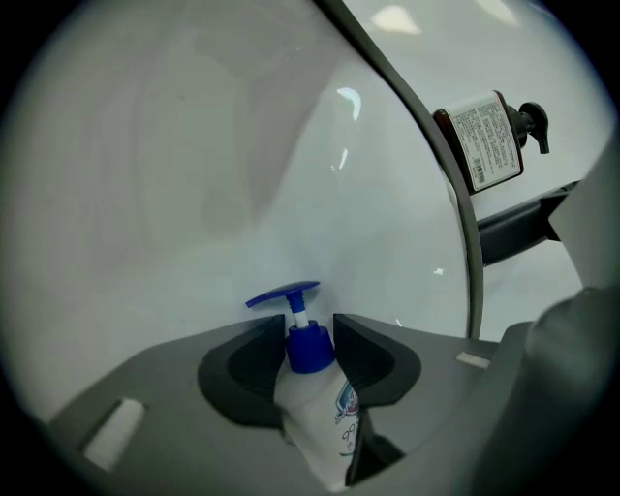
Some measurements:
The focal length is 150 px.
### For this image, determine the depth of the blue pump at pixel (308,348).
~8.0 centimeters

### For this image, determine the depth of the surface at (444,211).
~7.7 centimeters

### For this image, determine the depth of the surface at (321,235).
~9.2 centimeters

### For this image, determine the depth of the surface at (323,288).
~9.7 centimeters

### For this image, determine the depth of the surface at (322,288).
~9.7 centimeters

